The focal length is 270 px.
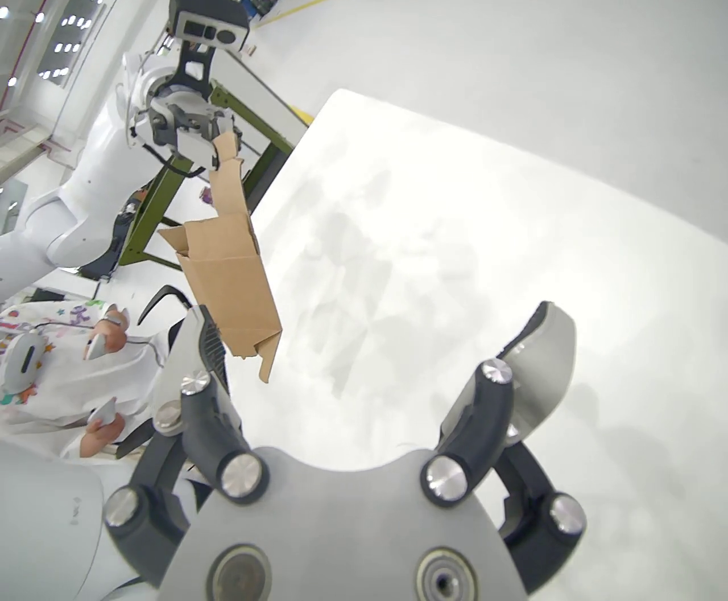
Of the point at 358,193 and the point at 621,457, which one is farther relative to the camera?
the point at 358,193

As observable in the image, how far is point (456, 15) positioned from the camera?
4.657ft

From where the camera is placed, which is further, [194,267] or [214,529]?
[194,267]

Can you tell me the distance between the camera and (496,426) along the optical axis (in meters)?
0.065

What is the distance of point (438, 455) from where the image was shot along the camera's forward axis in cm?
6.0

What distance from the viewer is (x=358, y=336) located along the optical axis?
357 mm

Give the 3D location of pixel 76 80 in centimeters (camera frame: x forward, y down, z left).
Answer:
(413.4, -355.7, 485.1)

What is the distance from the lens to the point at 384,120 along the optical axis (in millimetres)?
451

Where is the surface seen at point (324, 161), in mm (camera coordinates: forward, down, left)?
(540, -250, 64)

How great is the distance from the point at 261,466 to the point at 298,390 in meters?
0.371

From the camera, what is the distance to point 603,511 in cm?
16.2

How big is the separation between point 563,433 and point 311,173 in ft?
1.842

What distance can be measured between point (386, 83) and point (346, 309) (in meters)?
1.799

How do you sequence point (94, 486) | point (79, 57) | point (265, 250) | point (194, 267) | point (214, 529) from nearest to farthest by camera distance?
1. point (214, 529)
2. point (194, 267)
3. point (94, 486)
4. point (265, 250)
5. point (79, 57)

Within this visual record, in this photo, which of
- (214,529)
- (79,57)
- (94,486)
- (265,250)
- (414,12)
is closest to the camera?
(214,529)

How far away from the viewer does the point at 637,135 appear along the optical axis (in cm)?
70.6

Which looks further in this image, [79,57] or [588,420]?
[79,57]

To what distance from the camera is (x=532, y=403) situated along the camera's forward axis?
0.234 ft

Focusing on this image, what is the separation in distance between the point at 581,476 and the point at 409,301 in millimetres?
212

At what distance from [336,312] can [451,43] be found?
68.54 inches

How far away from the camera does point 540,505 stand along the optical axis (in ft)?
0.208

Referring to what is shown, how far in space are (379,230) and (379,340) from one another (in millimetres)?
157

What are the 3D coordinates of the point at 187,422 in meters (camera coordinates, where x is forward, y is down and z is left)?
(0.071, 0.037, 0.046)
